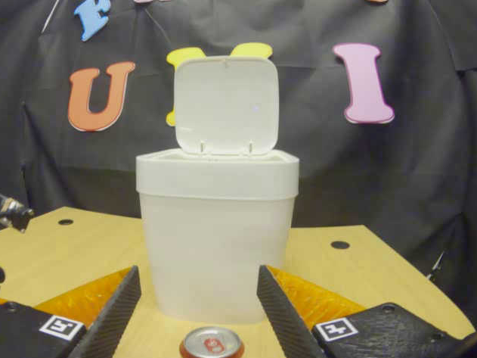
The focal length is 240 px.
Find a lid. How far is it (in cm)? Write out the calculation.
Location: (226, 86)
Edge pixels: (175, 105), (278, 105)
Apparent size = 278 - 175 = 103 px
True size ~ 18.8 cm
Distance from the camera = focal length * true size / apparent size = 240 * 18.8 / 103 = 43.8 cm
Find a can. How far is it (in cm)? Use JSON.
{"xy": [212, 347], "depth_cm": 17.1}
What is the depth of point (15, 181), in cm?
86.5
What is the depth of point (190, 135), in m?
0.45
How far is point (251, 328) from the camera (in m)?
0.30
